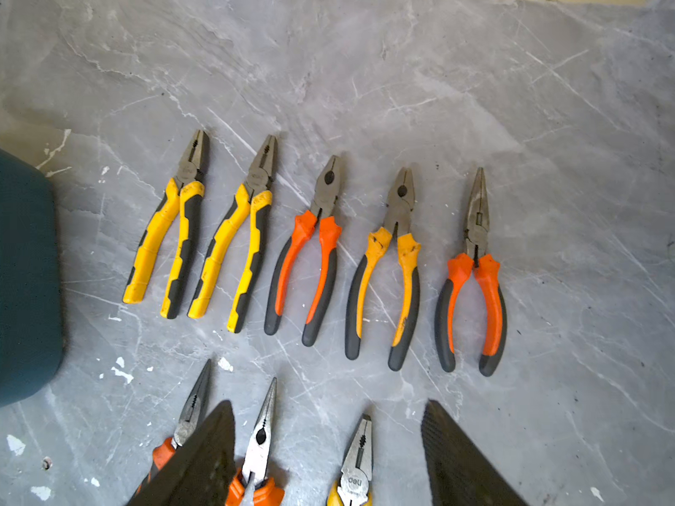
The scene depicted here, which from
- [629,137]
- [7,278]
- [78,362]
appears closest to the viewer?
[7,278]

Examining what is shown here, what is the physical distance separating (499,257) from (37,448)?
45.0 centimetres

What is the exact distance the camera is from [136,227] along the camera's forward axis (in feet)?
0.925

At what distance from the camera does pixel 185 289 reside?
0.267 m

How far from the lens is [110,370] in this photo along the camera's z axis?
0.838 feet

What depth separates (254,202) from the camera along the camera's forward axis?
0.867ft

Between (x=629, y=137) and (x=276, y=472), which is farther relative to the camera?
(x=629, y=137)

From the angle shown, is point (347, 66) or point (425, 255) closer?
point (425, 255)

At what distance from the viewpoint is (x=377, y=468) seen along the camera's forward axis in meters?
0.234

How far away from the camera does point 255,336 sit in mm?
257

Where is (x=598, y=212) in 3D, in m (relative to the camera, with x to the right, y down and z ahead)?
(0.235, -0.034, 0.270)

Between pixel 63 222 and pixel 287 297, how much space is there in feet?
0.831

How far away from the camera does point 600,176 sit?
10.90 inches

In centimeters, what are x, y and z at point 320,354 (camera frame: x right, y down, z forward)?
(-1.5, 8.5, 25.2)

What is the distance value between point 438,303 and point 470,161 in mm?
135

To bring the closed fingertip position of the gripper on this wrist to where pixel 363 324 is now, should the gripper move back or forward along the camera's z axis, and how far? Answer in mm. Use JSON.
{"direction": "forward", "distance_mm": 161}

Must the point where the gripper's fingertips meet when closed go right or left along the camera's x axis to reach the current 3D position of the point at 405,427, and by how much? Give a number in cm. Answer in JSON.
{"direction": "right", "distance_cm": 6.0}

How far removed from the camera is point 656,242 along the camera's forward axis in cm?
26.3

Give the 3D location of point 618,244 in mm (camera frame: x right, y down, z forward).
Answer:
(246, -7, 264)

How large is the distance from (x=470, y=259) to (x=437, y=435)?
19.2 centimetres

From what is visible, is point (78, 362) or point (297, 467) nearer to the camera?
point (297, 467)

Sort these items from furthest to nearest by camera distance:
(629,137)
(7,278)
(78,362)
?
(629,137) → (78,362) → (7,278)

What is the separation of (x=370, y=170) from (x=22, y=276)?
1.049 ft

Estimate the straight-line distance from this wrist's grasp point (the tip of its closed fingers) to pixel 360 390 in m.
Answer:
0.164

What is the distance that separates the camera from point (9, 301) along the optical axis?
21.0 centimetres

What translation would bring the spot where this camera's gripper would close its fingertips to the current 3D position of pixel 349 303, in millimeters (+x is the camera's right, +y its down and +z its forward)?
(15, -11, 151)

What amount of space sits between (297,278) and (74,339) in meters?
0.226
